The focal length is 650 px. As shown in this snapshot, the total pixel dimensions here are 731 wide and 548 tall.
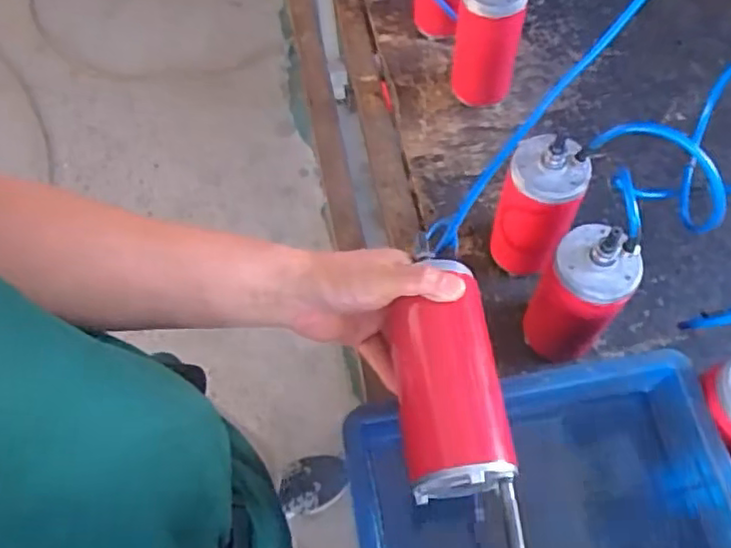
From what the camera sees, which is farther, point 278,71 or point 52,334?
point 278,71

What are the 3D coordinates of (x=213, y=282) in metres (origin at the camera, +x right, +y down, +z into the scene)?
(-0.112, 0.006, 0.487)

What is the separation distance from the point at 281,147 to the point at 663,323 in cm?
126.2

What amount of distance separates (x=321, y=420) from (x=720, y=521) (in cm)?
99.9

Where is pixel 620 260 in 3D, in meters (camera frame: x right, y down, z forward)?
(0.217, -0.012, 0.541)

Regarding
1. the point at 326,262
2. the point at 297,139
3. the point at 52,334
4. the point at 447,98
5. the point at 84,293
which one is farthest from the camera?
the point at 297,139

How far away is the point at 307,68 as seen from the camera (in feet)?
2.970

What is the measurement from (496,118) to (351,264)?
426mm

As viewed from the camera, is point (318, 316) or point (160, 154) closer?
point (318, 316)

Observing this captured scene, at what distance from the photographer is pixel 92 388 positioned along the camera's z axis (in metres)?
0.319

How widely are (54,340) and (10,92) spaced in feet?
5.987

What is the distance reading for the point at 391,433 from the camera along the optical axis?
1.903 feet

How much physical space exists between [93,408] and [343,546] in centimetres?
112.6

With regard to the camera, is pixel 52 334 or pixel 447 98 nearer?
pixel 52 334

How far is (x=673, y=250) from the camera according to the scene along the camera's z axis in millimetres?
733

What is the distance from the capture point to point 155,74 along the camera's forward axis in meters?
1.834

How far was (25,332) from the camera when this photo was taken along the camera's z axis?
29.6 cm

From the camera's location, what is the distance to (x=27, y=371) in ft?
0.940

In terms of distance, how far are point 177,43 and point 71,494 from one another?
6.169 feet

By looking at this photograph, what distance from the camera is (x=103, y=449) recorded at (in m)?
0.307

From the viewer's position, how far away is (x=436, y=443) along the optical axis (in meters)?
0.548

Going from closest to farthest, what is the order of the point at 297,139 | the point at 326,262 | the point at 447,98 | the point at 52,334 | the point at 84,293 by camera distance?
the point at 52,334 → the point at 84,293 → the point at 326,262 → the point at 447,98 → the point at 297,139

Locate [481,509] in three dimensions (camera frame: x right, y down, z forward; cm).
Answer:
(11.1, 22.4, 61.9)
